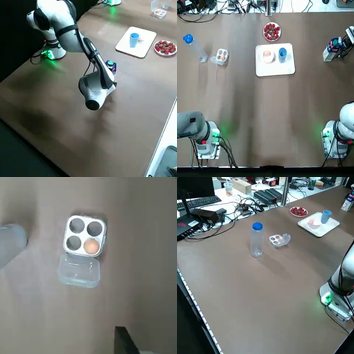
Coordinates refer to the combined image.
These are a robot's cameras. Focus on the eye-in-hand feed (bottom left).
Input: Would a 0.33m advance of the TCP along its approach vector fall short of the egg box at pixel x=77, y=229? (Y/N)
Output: Y
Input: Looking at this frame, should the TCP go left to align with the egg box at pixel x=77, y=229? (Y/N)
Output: N
